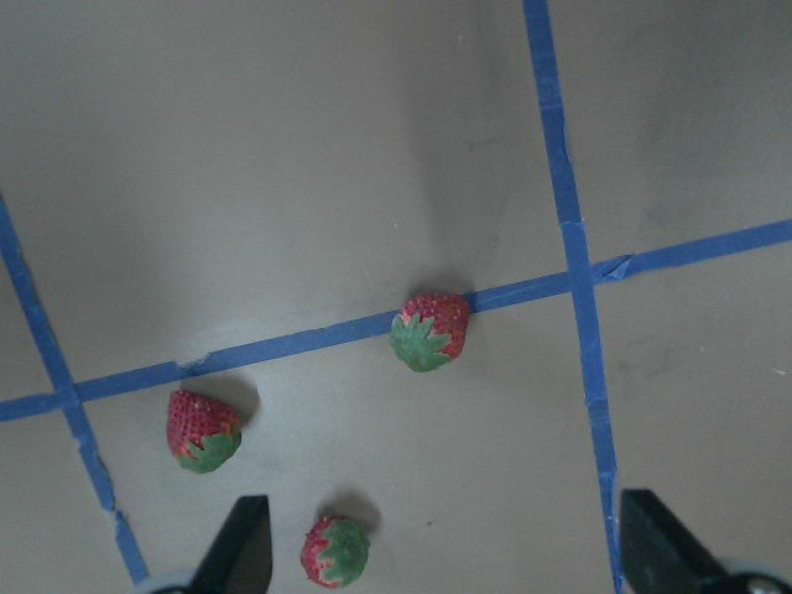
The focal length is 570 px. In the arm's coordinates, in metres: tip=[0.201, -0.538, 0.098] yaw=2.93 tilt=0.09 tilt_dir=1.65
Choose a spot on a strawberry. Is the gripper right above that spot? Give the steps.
Strawberry: pixel (204, 436)
Where the gripper would land: (419, 376)
Gap right in the image ≈ -0.093 m
Gap up in the image ≈ -0.014 m
Image right, in the arm's axes = (cos(yaw), sin(yaw)) = (cos(2.93), sin(2.93)) = (-0.978, 0.210)
Image up, in the arm's axes = (-sin(yaw), cos(yaw)) = (-0.210, -0.978)
Move = gap right × image right + gap up × image up = -0.093 × (-0.978, 0.210) + (-0.014) × (-0.210, -0.978) = (0.094, -0.006) m
Target = tip + move = (0.201, -0.538) + (0.094, -0.006) = (0.295, -0.544) m
Distance to move = √(0.094² + (-0.006)²) = 0.094 m
Lined up (within 0.02 m)? 0.094 ≥ 0.02, so no
